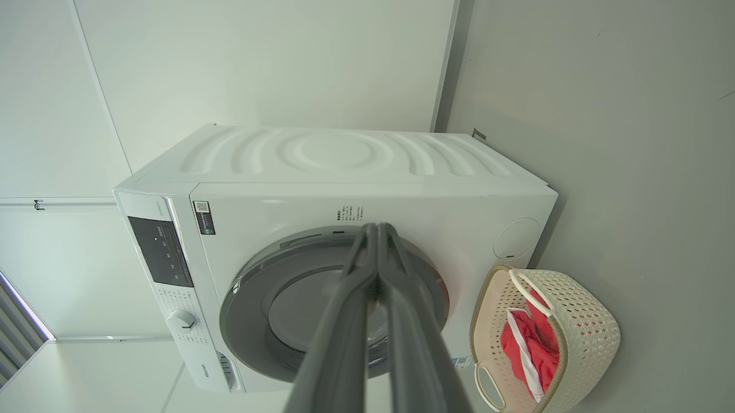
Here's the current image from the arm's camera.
Would you say the spot at pixel (648, 346) lies more than 900 mm from where the camera is?
No.
Which one's nearer, the spot at pixel (136, 77) or the spot at pixel (252, 294)?
The spot at pixel (252, 294).
between the spot at pixel (656, 207) and the spot at pixel (508, 253) which is further from camera
The spot at pixel (508, 253).
